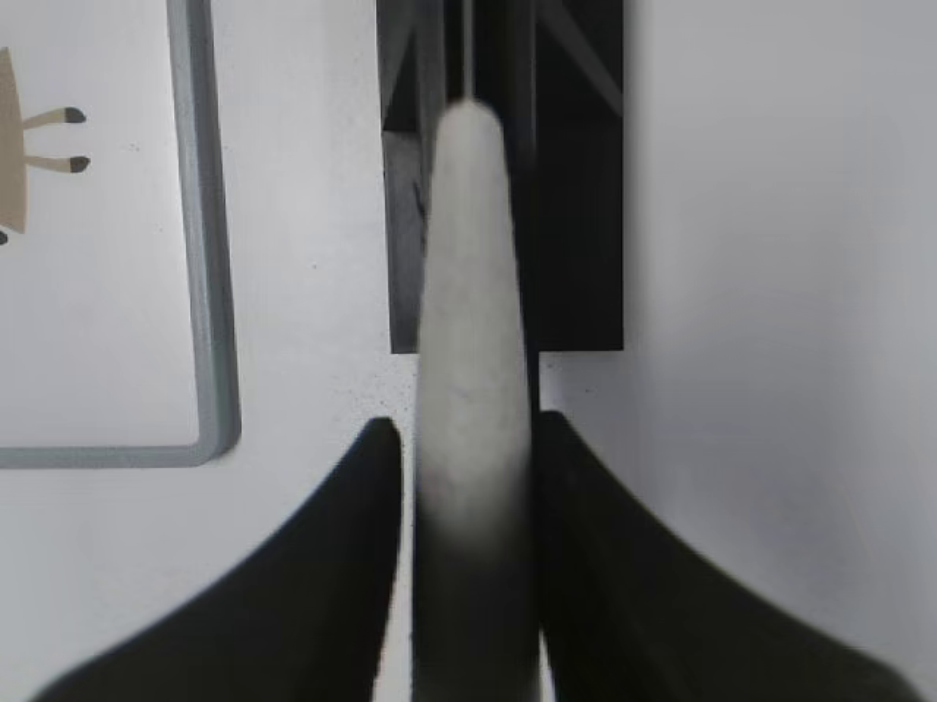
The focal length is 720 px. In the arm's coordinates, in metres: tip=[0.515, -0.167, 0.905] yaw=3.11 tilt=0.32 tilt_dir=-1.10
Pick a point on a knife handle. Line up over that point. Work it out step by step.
Knife handle: at (472, 364)
Going straight down, the gripper lands at: (464, 474)
Error right in the picture ≈ 0.004 m
Error up in the picture ≈ 0.023 m
Picture right, in the arm's axes = (cos(yaw), sin(yaw)) = (cos(3.11), sin(3.11)) = (-1.000, 0.032)
Picture up, in the arm's axes = (-sin(yaw), cos(yaw)) = (-0.032, -1.000)
Move = error right × picture right + error up × picture up = 0.004 × (-1.000, 0.032) + 0.023 × (-0.032, -1.000) = (-0.005, -0.023) m
Target = tip + move = (0.515, -0.167) + (-0.005, -0.023) = (0.510, -0.190) m
Length of the move = √((-0.005)² + (-0.023)²) = 0.024 m
Already lined up (within 0.02 m)? 0.024 ≥ 0.02, so no
